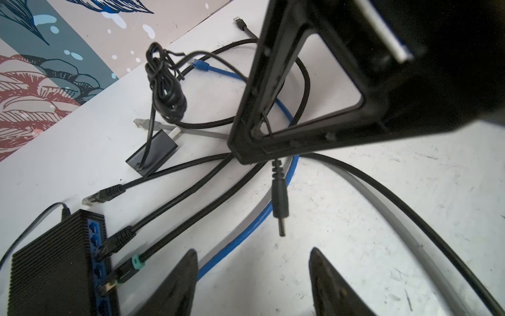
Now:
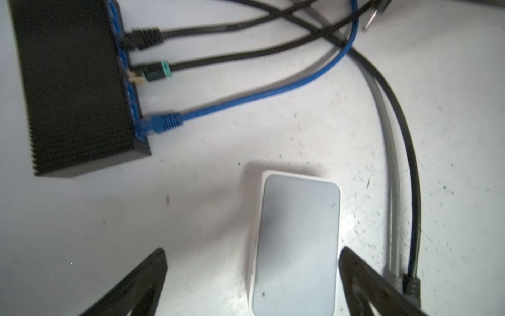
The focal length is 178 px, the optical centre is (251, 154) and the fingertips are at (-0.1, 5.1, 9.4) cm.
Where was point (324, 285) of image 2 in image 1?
out of view
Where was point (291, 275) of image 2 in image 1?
out of view
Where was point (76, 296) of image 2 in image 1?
out of view
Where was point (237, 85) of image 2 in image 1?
[211, 241]
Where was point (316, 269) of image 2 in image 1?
out of view
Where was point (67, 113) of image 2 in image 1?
out of view
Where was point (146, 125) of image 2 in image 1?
out of view
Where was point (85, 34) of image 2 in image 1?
[64, 269]
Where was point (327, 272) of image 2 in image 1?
out of view
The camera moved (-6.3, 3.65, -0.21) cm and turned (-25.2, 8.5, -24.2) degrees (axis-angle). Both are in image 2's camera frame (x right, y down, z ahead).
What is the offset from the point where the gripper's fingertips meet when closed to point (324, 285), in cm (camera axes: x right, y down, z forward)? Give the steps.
In image 1: out of view, so can't triangulate
Depth by eye ≈ 14.0 cm
Right of the camera ≈ 5.8 cm
Down from the camera ≈ 9.7 cm
From the fingertips = (right, down, depth) − fingertips = (5.8, 9.7, 14.0) − (-0.1, 5.1, 9.4) = (5.9, 4.6, 4.6) cm
Between the fingers? no
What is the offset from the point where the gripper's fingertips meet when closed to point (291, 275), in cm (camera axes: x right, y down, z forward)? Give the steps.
In image 1: out of view, so can't triangulate
Depth by eye ≈ 13.8 cm
Right of the camera ≈ 3.1 cm
Down from the camera ≈ 8.8 cm
From the fingertips = (right, down, depth) − fingertips = (3.1, 8.8, 13.8) − (-0.1, 5.1, 9.4) = (3.2, 3.7, 4.4) cm
Between the fingers? no
